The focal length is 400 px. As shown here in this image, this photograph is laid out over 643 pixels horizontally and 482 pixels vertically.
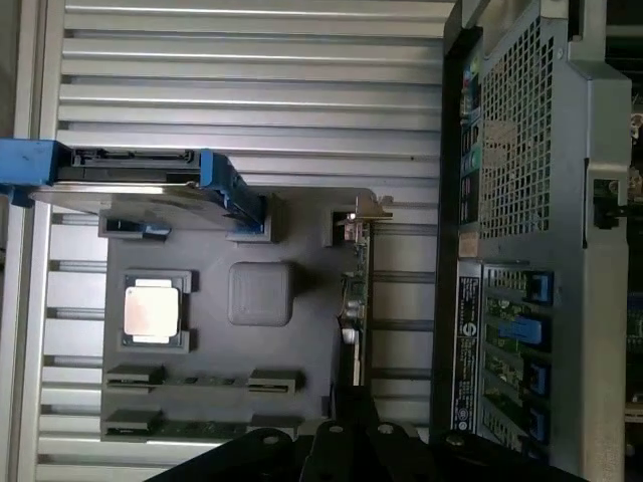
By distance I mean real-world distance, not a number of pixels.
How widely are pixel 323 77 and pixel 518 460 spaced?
0.313 meters

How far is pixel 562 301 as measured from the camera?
0.546 ft

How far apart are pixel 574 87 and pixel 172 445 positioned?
360 mm

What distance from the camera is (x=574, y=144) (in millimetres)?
163

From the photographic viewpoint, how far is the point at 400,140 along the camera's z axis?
1.087 ft

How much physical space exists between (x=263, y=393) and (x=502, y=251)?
195mm

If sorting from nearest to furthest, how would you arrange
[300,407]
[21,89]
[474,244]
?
[474,244] → [300,407] → [21,89]

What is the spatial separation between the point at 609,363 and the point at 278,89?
0.968 ft

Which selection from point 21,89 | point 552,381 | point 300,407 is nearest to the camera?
point 552,381

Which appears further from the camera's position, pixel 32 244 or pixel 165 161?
pixel 32 244

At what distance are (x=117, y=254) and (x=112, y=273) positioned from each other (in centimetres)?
1.6

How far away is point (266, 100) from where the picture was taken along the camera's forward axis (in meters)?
0.334

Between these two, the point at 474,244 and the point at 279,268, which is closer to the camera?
the point at 279,268

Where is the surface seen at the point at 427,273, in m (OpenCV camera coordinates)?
(0.088, 0.023, 0.326)

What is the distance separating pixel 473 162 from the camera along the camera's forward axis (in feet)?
0.930

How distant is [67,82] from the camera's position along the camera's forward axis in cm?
33.9

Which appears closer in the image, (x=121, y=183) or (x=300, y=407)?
(x=121, y=183)

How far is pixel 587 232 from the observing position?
0.154 m

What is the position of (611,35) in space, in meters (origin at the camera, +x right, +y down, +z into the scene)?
(0.227, -0.164, 0.306)

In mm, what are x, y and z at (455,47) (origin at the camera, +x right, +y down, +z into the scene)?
(102, -150, 297)

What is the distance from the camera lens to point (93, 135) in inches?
13.15

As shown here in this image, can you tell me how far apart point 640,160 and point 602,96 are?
0.199 m

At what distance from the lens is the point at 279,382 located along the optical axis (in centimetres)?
29.7
